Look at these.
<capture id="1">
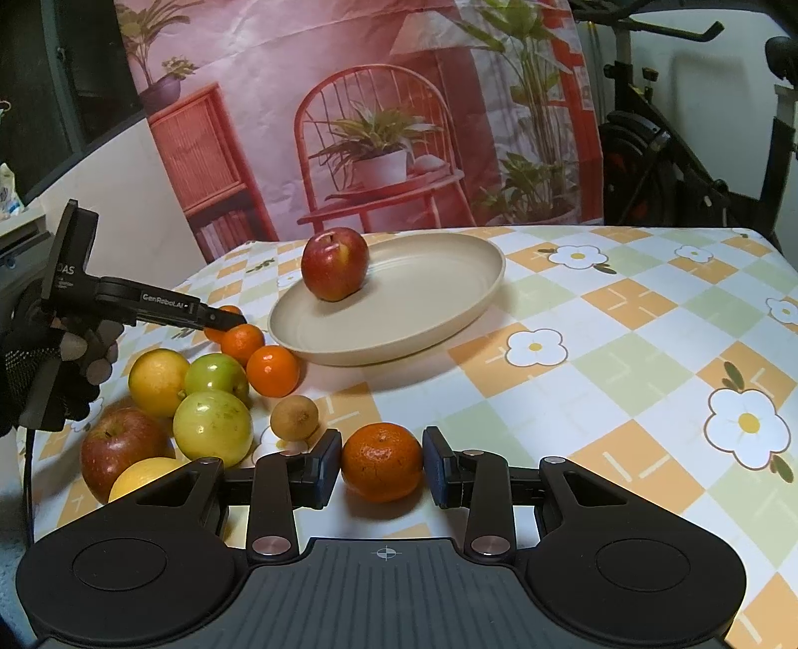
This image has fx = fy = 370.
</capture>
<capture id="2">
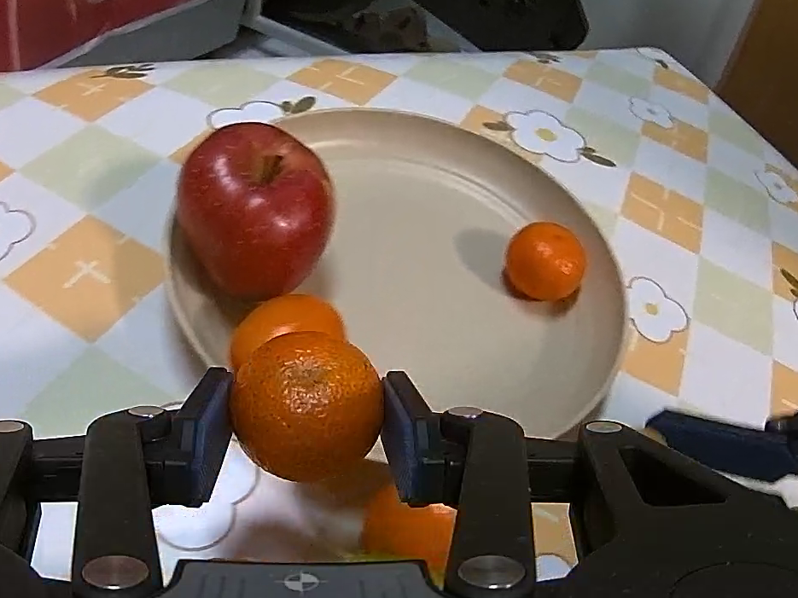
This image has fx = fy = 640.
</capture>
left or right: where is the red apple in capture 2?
Left.
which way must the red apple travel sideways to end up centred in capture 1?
Right.
